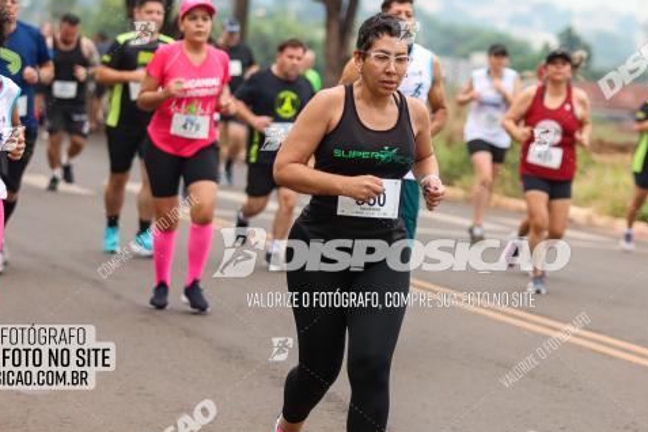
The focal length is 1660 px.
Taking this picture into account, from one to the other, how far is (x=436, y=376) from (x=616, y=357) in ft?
5.28

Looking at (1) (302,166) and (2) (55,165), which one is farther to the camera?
(2) (55,165)

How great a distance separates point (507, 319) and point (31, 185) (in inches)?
450

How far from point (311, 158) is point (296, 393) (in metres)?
0.97

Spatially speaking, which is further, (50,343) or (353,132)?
(50,343)

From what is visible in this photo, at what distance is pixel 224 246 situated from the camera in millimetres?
16587

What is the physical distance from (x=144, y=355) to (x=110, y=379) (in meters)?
0.81

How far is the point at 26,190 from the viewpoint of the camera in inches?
848

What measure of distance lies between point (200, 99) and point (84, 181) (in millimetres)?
12276

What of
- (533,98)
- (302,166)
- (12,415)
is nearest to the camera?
(302,166)

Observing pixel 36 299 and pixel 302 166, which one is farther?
pixel 36 299

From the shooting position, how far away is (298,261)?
6558 millimetres

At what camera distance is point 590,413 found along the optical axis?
904 centimetres

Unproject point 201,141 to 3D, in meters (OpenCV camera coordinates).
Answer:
(-0.88, -0.54, 12.11)

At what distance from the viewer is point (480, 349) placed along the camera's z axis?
1110 centimetres

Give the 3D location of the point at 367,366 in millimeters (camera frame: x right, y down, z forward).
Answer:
(170, 588, 6482)

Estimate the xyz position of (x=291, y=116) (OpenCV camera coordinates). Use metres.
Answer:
(-0.28, -0.87, 14.53)

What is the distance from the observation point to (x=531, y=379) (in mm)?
10028

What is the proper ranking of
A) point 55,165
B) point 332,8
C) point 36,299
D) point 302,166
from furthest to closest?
point 332,8 → point 55,165 → point 36,299 → point 302,166

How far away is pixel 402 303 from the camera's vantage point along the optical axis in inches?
261

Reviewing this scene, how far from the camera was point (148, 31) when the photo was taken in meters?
13.8

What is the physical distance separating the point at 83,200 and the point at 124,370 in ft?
36.6

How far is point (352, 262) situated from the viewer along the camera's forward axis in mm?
6543
